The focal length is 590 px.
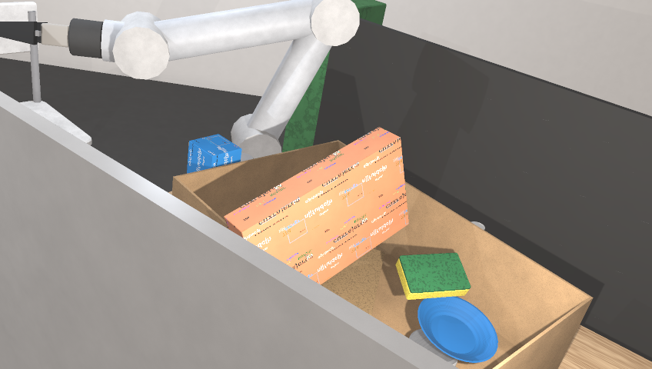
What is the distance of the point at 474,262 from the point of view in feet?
3.55

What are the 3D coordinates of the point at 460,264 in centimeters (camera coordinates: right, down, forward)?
(23.5, 14.0, 103.8)

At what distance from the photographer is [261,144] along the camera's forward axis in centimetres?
129.1

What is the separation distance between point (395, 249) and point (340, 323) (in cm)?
82.2

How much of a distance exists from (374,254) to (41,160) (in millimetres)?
723

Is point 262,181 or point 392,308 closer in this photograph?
point 392,308

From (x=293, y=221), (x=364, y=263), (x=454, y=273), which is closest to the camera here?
(x=293, y=221)

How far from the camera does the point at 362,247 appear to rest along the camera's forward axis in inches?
42.32

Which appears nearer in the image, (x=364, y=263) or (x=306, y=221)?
(x=306, y=221)

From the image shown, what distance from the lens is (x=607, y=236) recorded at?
4.386ft

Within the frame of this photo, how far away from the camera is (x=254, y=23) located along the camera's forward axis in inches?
45.87

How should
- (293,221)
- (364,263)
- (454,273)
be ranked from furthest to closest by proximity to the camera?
1. (364,263)
2. (454,273)
3. (293,221)

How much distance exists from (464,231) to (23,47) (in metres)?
1.90

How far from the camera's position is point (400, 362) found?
0.39 meters

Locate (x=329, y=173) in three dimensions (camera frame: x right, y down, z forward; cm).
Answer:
(0.6, -1.8, 96.5)

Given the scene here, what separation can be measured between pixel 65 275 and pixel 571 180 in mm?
1104

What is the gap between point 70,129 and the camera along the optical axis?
86.68 inches

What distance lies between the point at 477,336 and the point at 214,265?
64.8cm

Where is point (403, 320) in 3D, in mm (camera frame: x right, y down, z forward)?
(139, 245, 1061)

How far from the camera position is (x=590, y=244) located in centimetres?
136.6

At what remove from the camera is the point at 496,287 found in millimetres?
1059

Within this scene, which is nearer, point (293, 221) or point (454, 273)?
point (293, 221)

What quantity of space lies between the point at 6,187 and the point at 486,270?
77.8 cm
